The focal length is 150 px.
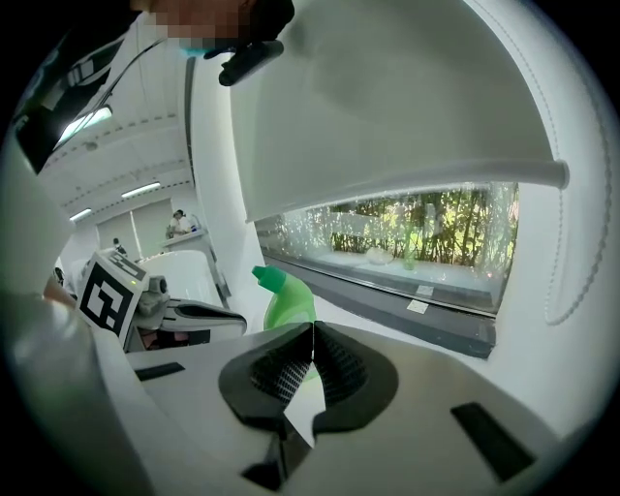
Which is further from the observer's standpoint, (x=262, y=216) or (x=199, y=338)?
(x=262, y=216)

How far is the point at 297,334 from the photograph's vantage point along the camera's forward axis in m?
0.09

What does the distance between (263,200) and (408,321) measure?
528mm

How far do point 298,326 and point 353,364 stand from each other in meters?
0.04

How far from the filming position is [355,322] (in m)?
0.35

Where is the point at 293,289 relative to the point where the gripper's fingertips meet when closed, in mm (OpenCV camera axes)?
(-17, 0, 90)

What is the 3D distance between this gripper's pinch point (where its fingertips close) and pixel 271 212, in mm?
390

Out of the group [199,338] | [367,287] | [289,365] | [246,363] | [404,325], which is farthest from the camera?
[367,287]

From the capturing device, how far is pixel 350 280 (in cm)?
46.9

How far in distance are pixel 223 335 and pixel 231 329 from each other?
0.01 metres

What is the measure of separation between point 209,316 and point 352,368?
0.20 m

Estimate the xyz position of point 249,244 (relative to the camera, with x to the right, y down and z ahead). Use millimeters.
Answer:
(-295, -28, 673)

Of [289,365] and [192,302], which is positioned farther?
[192,302]

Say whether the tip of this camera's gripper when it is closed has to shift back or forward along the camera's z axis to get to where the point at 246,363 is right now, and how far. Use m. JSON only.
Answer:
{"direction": "back", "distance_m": 0.053}

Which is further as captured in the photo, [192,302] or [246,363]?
[192,302]

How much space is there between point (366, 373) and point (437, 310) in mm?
337

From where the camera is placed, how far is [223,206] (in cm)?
58.1

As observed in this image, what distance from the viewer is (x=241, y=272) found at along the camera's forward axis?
67.3 cm

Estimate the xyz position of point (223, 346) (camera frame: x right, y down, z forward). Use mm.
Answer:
(-47, 52, 64)

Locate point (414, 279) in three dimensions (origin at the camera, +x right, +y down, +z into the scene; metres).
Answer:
(0.309, 0.087, 0.381)

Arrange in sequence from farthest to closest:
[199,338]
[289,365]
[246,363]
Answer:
[199,338], [289,365], [246,363]

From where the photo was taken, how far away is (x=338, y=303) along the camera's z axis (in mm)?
424

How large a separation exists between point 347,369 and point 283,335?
0.04 m

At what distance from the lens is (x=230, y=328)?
158 mm

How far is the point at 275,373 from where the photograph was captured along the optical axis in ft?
0.21

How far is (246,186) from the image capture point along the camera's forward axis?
0.54 metres

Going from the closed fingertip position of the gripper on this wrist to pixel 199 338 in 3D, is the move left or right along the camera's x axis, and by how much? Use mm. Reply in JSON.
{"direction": "left", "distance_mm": 122}
